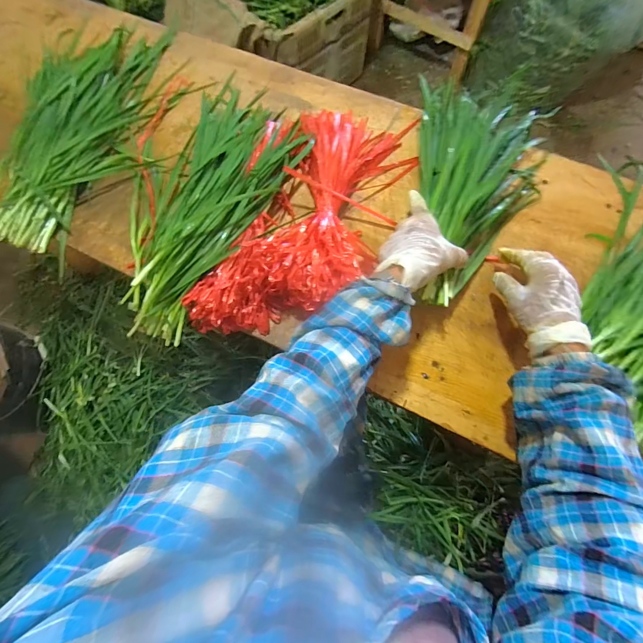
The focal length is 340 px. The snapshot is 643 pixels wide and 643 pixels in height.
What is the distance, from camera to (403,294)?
0.338 m

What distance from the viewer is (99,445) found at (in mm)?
803

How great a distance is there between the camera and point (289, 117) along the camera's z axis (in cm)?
55.9

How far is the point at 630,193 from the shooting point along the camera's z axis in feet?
1.652

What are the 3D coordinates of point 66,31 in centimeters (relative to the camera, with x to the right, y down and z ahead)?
(-48.0, -54.7, 64.8)

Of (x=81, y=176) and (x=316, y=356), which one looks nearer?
(x=316, y=356)

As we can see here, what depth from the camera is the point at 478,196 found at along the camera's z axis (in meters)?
0.427

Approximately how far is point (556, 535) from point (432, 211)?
35.8cm

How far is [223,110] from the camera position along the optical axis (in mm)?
566

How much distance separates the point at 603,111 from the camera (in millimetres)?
1235

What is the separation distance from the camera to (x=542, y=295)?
365mm

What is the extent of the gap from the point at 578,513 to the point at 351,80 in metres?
1.651

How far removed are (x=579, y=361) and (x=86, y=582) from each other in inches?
15.42

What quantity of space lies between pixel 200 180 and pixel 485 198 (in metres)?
0.394

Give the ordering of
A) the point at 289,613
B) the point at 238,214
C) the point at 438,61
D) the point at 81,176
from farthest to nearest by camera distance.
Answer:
the point at 438,61, the point at 81,176, the point at 238,214, the point at 289,613

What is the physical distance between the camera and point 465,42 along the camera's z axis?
120.4 cm

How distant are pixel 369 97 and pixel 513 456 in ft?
1.941

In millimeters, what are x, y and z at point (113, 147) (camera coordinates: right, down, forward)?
(-337, -281, 555)

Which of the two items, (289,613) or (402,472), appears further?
(402,472)

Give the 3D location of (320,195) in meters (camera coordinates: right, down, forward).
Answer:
(-0.001, -0.178, 0.486)

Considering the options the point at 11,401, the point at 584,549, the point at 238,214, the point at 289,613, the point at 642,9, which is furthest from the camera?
the point at 642,9

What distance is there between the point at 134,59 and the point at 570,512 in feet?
2.925

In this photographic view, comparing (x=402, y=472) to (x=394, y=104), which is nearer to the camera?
(x=394, y=104)
